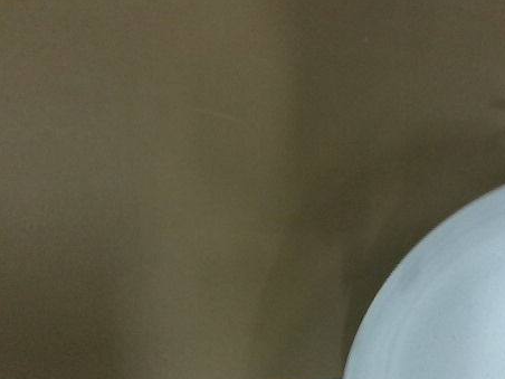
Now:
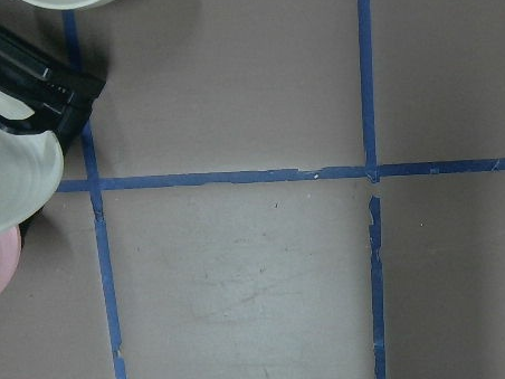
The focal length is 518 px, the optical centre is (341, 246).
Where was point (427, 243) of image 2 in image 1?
out of view
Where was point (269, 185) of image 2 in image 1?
out of view
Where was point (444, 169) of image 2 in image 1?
out of view
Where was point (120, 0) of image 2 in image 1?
out of view
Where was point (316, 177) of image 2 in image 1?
out of view
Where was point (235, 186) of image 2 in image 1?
out of view
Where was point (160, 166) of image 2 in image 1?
out of view
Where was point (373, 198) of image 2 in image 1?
out of view
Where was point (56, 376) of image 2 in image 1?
out of view
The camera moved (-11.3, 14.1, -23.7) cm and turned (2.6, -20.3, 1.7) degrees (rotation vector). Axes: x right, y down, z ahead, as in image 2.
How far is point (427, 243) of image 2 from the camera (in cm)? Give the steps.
Match in image 1: out of view, so can't triangulate
Depth ≈ 45.6 cm
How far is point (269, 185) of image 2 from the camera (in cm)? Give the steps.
Match in image 1: out of view, so can't triangulate
Depth ≈ 44.7 cm
